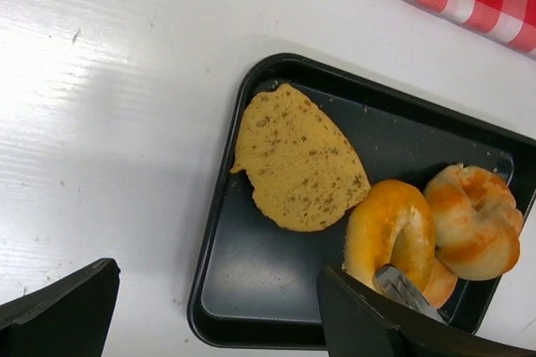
Am I to the right of the black tray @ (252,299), meaning I should slide left? Answer yes or no. Answer: No
How much does the wrist need to advance for the fingertips to be even with the black tray, in m? A rough figure will do. Number only. Answer: 0.09
